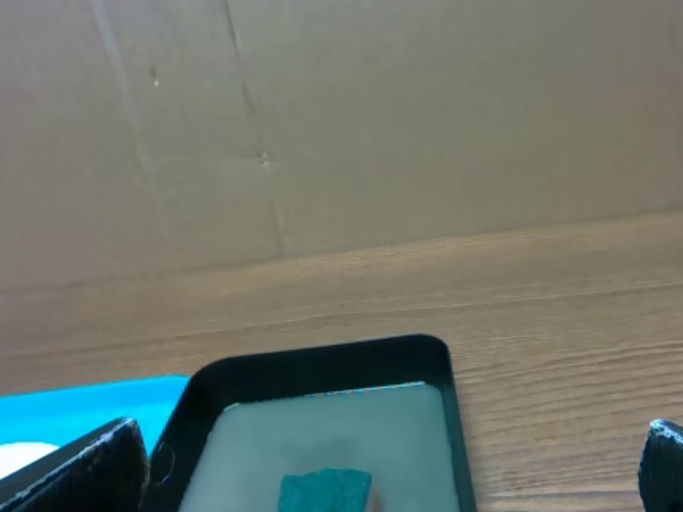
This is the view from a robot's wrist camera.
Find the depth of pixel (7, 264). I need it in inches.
approx. 28.2 inches
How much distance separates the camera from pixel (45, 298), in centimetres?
approx. 68.4 centimetres
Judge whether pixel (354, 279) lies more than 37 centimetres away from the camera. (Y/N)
Y
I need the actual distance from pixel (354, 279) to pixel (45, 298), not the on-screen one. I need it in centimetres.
approx. 40.2 centimetres
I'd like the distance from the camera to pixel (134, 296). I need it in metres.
approx. 0.637 metres
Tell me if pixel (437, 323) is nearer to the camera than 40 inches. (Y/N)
Y
